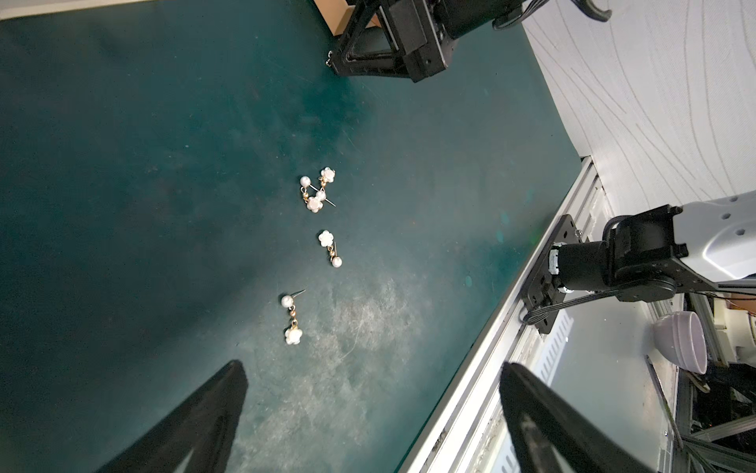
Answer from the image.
Q1. What is the forward (approach-axis) distance from the jaw tips to the earring seen at (x=327, y=237)?
A1. About 12 centimeters along the axis.

Q2. Figure out whether the earring seen at (x=327, y=237) lies left or right of the hand.
A2. Left!

